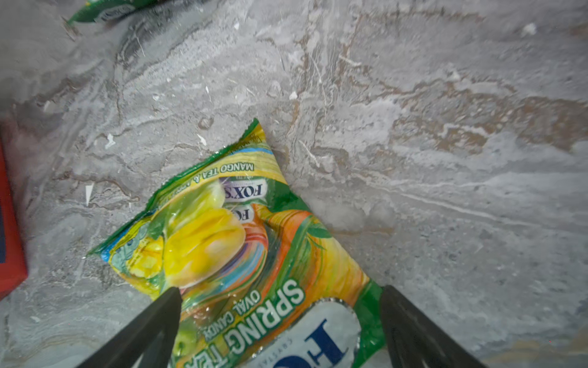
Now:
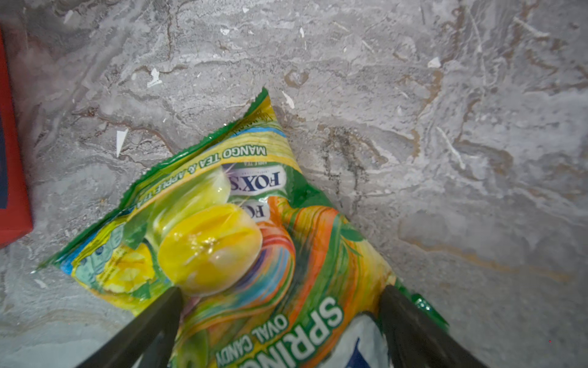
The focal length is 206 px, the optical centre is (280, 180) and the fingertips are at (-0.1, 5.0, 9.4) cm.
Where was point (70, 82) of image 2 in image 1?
[50, 155]
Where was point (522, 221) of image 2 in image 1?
[359, 196]
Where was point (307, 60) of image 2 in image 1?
[212, 108]
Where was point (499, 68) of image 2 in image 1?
[333, 92]
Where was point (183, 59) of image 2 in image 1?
[129, 123]
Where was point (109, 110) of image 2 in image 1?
[79, 171]
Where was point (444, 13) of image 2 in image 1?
[296, 60]
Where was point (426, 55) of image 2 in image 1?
[287, 91]
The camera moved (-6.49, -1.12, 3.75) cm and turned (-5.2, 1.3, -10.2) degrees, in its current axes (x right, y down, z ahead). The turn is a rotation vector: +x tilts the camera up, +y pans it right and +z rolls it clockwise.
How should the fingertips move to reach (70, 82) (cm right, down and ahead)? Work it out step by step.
Match in image 1: (50, 155)
Lens distortion: small
With the camera's turn undone = (50, 155) rotated by (5.2, -1.3, 10.2) degrees = (44, 92)
Shift in x = 44 - 70 = -26 px
Pixels from centre = 44 - 280 = -236 px
Depth = (focal length * move right - pixels from centre * move ahead) / shift = (206 * (-6.49) - (-236) * 3.75) / (-26) = (-1336.94 - (-885)) / (-26) = -451.94 / (-26) = 17.4 cm
Right of the camera: about -17.7 cm
Down from the camera: about -7.9 cm
Offset = (right, down, depth) - fingertips = (-17.7, -7.9, 17.4) - (-0.1, 5.0, 9.4) = (-17.6, -12.9, 8.0) cm
Between the fingers? no
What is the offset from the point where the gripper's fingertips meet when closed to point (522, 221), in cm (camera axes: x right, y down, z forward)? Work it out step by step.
Match in image 1: (359, 196)
Lens distortion: small
With the camera's turn undone = (359, 196) rotated by (5.2, -1.3, 10.2) degrees = (351, 190)
Shift in x = 351 - 522 = -171 px
Pixels from centre = 351 - 280 = 71 px
Depth = (focal length * move right - pixels from centre * move ahead) / shift = (206 * (-6.49) - 71 * 3.75) / (-171) = (-1336.94 - 266.25) / (-171) = -1603.19 / (-171) = 9.4 cm
Right of the camera: about 11.2 cm
Down from the camera: about 1.7 cm
Offset = (right, down, depth) - fingertips = (11.2, 1.7, 9.4) - (-0.1, 5.0, 9.4) = (11.3, -3.3, 0.0) cm
Between the fingers? no
